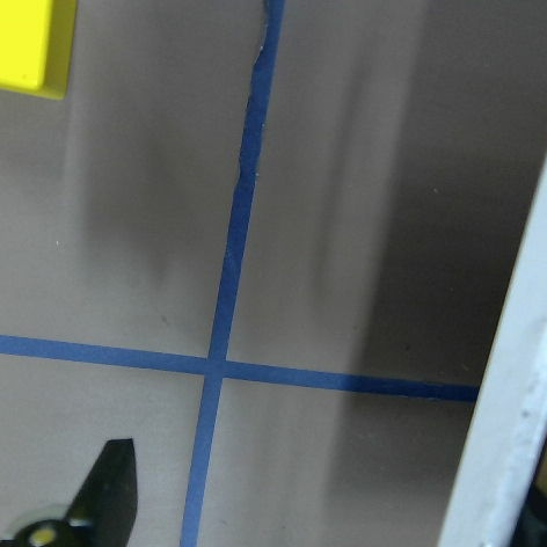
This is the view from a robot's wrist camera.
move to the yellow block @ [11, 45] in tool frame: left: 10.1 centimetres, up: 11.3 centimetres and forward: 6.2 centimetres
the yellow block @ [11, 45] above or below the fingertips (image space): above
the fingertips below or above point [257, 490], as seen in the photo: above
